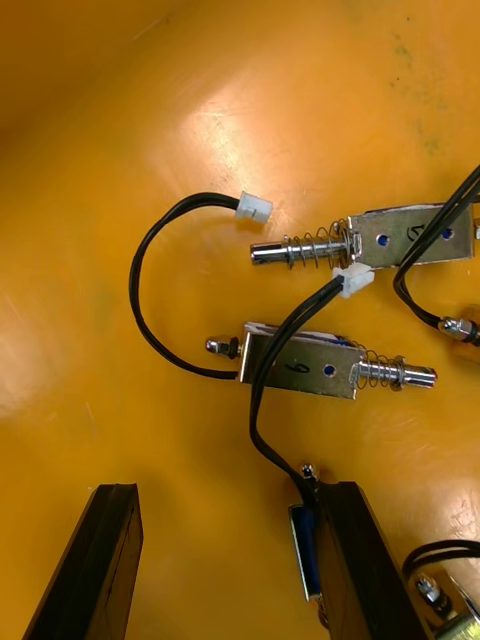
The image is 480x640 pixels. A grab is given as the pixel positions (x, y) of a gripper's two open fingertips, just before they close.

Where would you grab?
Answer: [[172, 187], [375, 432]]

